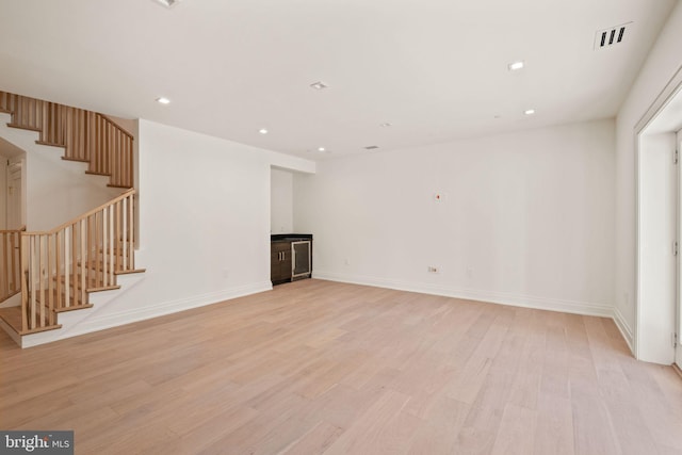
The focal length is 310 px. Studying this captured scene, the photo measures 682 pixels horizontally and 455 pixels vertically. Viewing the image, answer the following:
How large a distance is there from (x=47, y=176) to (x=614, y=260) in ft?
27.3

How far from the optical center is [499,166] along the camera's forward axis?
4910 millimetres

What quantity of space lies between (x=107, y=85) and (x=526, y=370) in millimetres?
4833

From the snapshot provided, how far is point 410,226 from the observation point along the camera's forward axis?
5.80 metres

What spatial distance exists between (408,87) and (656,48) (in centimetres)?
192

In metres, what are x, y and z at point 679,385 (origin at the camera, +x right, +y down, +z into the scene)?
(2.67, 1.25, 2.42)

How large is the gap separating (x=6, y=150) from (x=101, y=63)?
3.72 m

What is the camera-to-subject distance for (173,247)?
4.51 meters

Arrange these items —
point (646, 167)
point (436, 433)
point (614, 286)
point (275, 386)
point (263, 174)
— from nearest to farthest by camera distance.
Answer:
point (436, 433), point (275, 386), point (646, 167), point (614, 286), point (263, 174)

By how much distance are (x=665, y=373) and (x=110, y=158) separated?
7.72 meters

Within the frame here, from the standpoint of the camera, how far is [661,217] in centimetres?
283

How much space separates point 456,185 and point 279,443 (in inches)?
184

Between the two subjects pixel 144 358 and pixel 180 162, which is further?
pixel 180 162

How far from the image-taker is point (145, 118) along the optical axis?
414 cm

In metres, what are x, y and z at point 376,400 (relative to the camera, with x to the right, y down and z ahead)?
(0.26, 1.25, 2.22)

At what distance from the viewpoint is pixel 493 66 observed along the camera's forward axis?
273cm

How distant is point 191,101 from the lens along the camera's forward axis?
3527 mm

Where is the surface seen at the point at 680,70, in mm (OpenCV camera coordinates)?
(2220, -1024, 2002)

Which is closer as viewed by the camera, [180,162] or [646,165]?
[646,165]

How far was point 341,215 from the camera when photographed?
6730 mm

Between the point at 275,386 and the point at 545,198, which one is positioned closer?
the point at 275,386

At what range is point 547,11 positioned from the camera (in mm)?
2021

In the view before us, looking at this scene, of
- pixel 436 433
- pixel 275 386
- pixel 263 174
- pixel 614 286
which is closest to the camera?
pixel 436 433
